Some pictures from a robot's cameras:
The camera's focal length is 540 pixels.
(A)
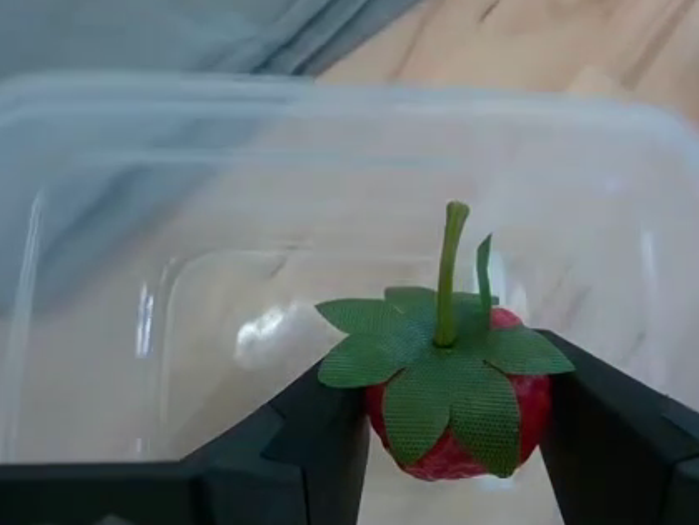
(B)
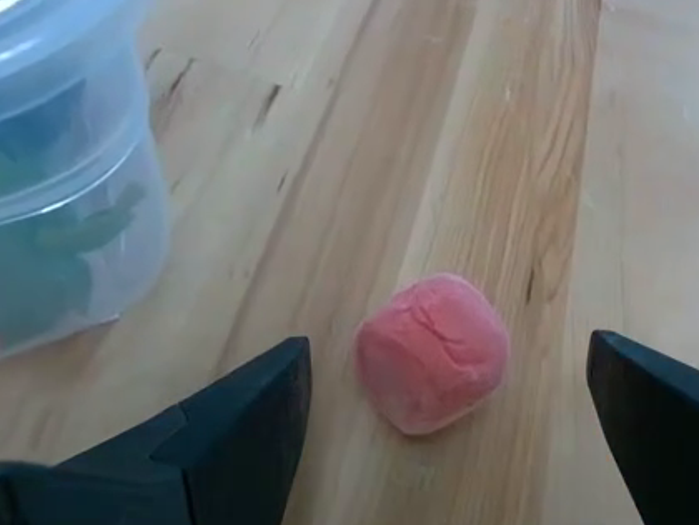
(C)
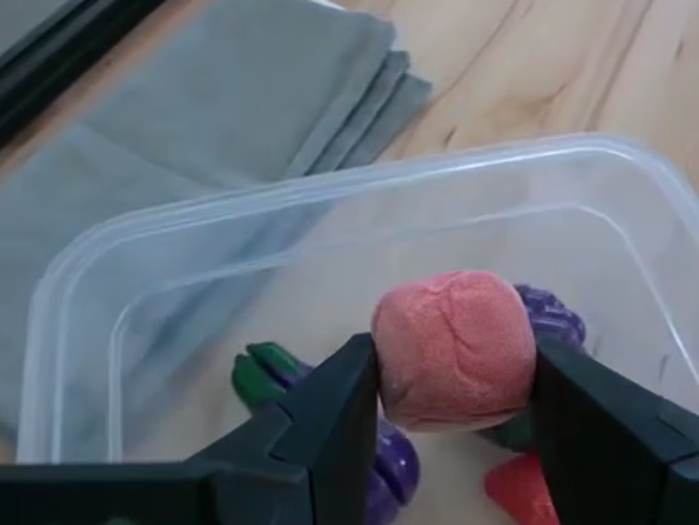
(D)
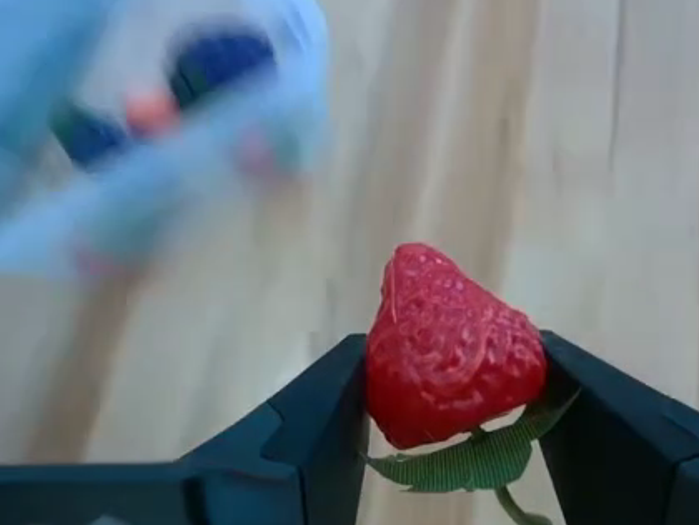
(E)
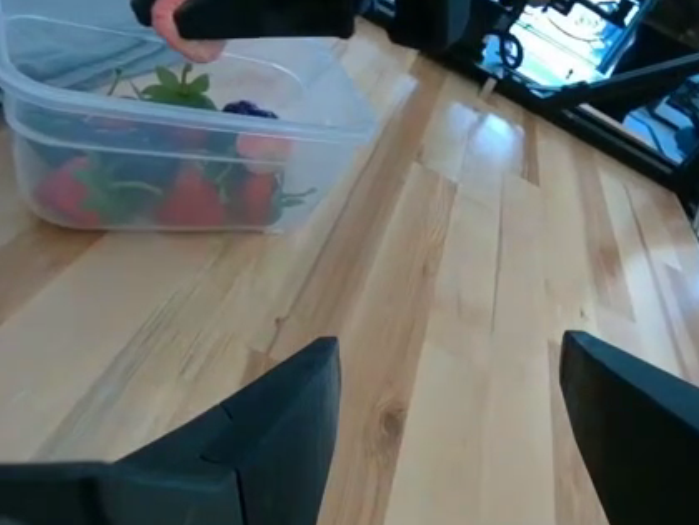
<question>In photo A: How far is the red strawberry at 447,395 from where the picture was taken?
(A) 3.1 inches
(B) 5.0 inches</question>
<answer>A</answer>
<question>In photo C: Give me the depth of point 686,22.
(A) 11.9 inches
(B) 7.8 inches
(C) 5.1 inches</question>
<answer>A</answer>
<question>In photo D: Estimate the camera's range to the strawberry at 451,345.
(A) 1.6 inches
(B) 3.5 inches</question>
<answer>B</answer>
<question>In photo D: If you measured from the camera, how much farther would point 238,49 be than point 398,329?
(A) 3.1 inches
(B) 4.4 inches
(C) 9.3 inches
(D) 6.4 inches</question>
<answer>D</answer>
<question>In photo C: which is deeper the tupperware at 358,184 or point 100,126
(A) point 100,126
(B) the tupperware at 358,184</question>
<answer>A</answer>
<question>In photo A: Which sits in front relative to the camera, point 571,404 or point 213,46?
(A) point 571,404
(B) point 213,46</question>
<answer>A</answer>
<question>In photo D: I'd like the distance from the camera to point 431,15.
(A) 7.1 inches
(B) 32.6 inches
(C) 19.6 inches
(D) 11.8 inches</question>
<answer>D</answer>
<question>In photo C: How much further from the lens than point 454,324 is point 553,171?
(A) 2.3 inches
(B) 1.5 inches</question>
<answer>A</answer>
